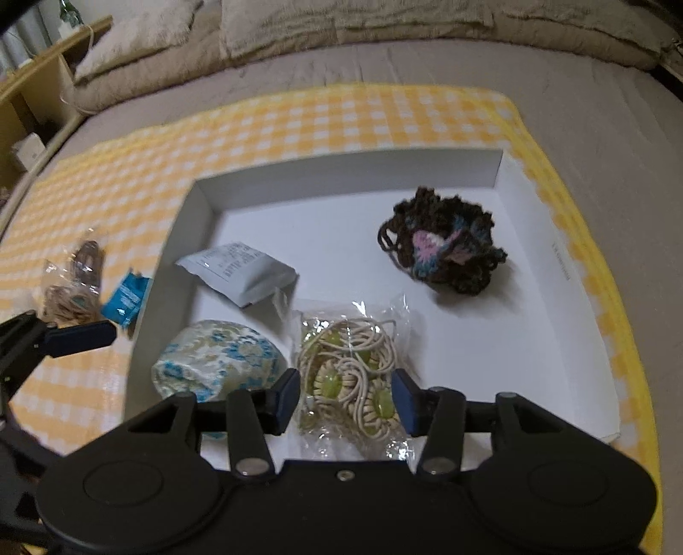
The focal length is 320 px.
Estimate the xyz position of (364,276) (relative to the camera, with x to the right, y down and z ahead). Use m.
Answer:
(0.012, -0.017, 0.257)

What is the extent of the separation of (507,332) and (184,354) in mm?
232

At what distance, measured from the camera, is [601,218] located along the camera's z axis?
269 millimetres

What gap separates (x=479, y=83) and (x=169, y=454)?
2.048 feet

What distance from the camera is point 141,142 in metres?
0.45

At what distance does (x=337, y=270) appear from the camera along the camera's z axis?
0.862 ft

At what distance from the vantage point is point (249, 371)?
0.19 metres

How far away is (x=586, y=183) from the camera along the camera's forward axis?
297 mm

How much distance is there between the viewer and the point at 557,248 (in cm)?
20.5

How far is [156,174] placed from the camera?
392mm

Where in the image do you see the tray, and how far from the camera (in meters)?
(567, 341), 0.194 meters

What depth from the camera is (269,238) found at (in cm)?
28.9

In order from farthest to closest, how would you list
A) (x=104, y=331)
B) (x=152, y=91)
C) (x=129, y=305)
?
(x=152, y=91)
(x=129, y=305)
(x=104, y=331)

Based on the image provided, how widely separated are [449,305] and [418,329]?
1.24 inches

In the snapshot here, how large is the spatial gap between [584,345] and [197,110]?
68.3 centimetres

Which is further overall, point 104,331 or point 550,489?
point 104,331

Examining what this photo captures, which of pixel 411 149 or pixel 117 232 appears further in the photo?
pixel 117 232

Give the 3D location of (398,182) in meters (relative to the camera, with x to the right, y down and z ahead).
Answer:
(0.048, -0.113, 0.297)

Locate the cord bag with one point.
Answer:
(354, 376)
